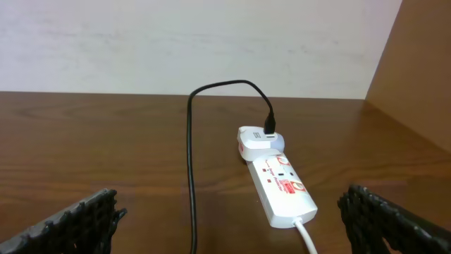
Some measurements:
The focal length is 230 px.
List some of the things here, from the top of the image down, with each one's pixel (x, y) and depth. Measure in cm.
1. black USB cable: [270, 122], 35.8 cm
2. white plug adapter: [285, 201], 28.8 cm

